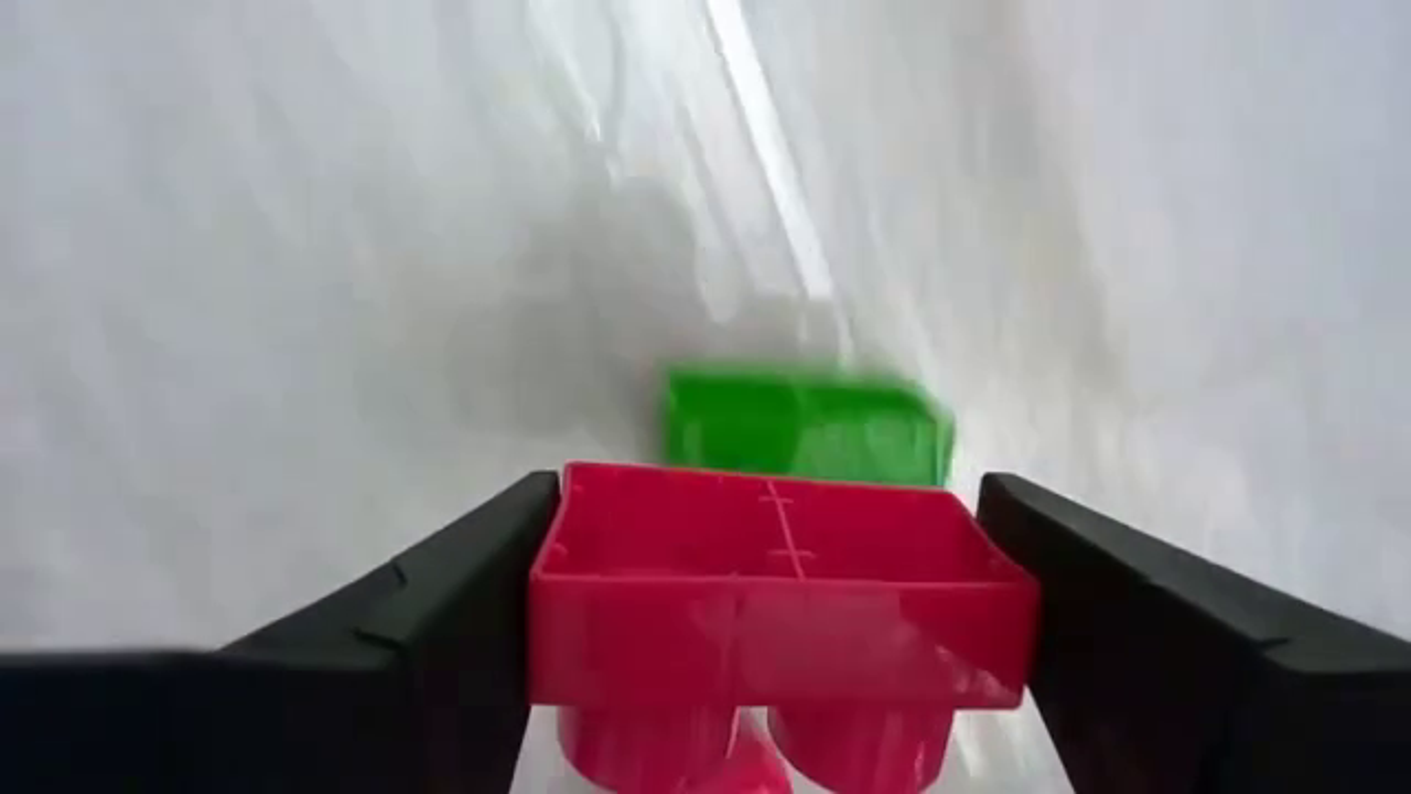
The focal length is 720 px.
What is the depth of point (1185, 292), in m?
0.188
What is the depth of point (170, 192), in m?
0.164
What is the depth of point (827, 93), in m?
0.173
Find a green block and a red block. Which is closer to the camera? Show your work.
Green block: at (808, 426), depth ≈ 17.2 cm
Red block: at (777, 594), depth ≈ 7.6 cm
Comparison: 7.6 < 17.2
Closer: red block
